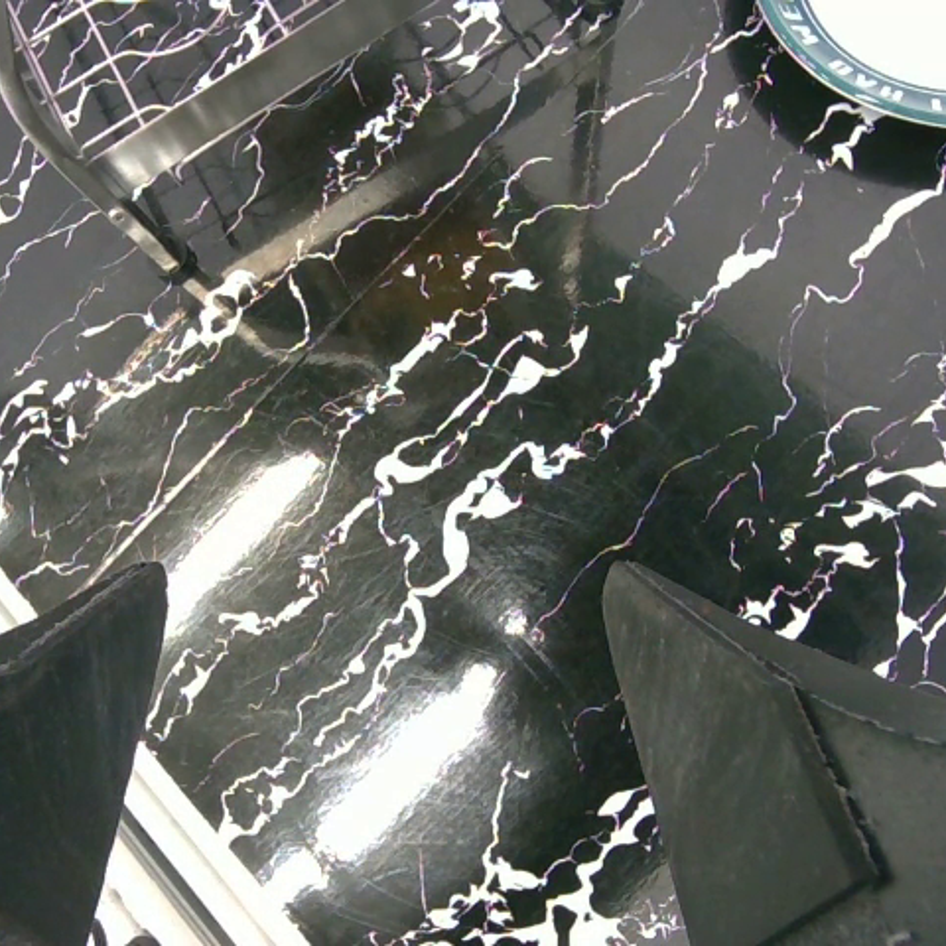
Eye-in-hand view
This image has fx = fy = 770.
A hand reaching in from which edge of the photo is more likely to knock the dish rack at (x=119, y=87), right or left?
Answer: left
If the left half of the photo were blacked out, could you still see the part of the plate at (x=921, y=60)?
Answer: yes
